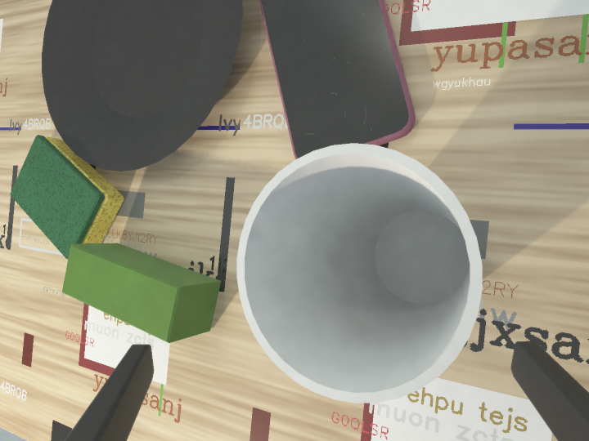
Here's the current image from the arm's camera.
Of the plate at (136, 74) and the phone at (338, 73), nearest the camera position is the phone.
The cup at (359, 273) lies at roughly twenty-three centimetres from the camera.
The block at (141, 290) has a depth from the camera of twenty-seven centimetres.
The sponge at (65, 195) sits thirty-three centimetres from the camera.
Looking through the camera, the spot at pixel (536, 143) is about twenty-one centimetres away.
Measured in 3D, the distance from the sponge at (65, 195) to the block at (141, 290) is eleven centimetres.
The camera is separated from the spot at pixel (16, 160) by forty centimetres.
